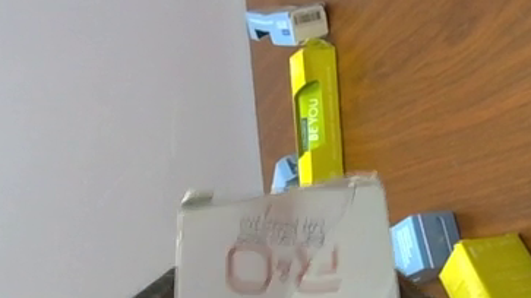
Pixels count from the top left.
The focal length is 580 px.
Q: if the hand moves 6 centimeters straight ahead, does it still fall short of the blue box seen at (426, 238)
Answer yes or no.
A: yes
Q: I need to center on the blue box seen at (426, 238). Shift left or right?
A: Right, judging by the image.
